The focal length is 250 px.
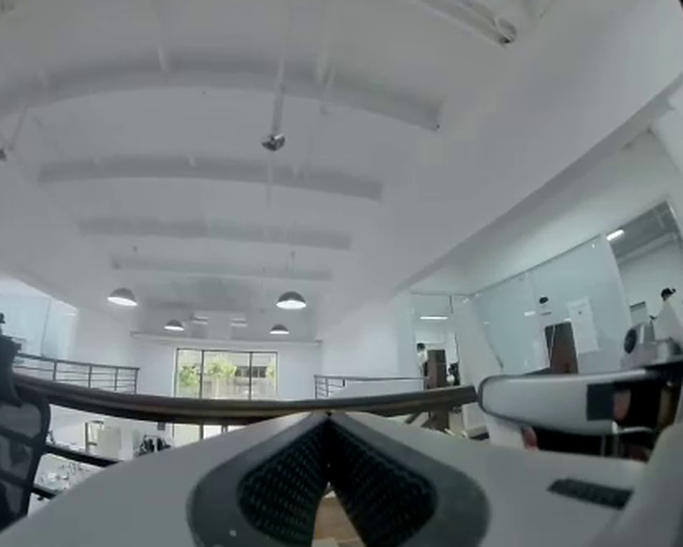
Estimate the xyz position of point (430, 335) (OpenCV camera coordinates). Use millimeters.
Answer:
(1575, 1073, 4160)

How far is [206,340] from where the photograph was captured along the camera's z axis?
6021 mm

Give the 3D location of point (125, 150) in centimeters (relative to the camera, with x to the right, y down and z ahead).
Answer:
(-283.7, -172.9, 247.1)

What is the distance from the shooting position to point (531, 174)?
1.584m

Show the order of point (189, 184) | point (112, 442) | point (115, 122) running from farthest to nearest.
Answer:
point (112, 442)
point (189, 184)
point (115, 122)

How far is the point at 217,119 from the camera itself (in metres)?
2.451

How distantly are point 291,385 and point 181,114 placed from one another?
21.336ft

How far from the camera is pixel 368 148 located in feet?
10.187

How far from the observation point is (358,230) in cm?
486.7

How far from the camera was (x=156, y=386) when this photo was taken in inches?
210.64

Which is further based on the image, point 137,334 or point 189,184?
point 137,334

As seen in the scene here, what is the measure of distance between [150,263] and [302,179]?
4.155 metres

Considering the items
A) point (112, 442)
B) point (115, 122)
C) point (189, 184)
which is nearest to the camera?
point (115, 122)

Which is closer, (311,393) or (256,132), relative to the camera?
(256,132)

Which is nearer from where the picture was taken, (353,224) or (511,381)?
(511,381)

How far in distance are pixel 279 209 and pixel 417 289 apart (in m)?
2.736

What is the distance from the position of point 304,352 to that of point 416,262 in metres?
4.928

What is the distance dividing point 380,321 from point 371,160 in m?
2.547

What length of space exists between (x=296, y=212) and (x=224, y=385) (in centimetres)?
505.1

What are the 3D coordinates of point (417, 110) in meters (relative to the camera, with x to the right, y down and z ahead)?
(0.863, -1.806, 2.485)

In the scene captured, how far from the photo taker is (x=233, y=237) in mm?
4415

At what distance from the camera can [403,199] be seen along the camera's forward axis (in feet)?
11.044

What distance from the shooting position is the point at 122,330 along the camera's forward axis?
522.9 cm
